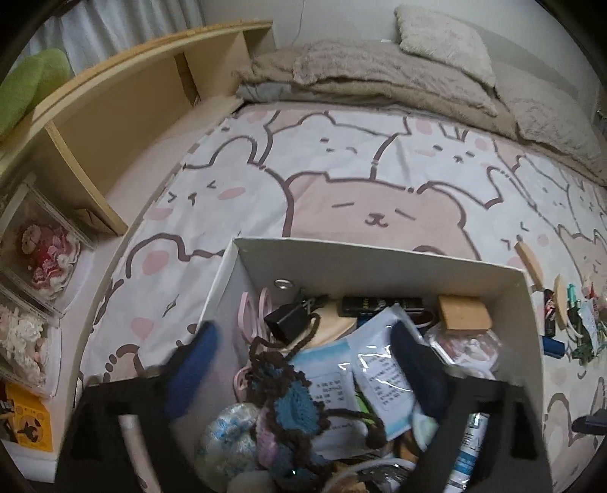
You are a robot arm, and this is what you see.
<question>depth of the spot at (247, 339)
Give it in meters. A rough figure will do.</question>
<answer>0.17m</answer>
<question>Which of these is closer to the viewer: the spot at (481, 280) or the spot at (286, 233)?</question>
<answer>The spot at (481, 280)</answer>
<question>Depth reading at the spot at (283, 113)? Give it in meters. A rough figure will do.</question>
<answer>0.54m</answer>
<question>Depth of the spot at (357, 129) from the viewer? Give it in meters. A rough figure will do.</question>
<answer>0.48m</answer>
<question>Compute the norm of the vector from the spot at (247, 339) to the spot at (283, 113). Give it in meters. A rough figure will do.</question>
<answer>0.59m</answer>
<question>Check whether the distance from the camera to the spot at (360, 67) exceeds 1.2m. Write 1 for yes and 0 for no.</question>
<answer>0</answer>
<question>Let me know the depth of the spot at (121, 160). Give it in meters. A rough figure will do.</question>
<answer>0.46m</answer>
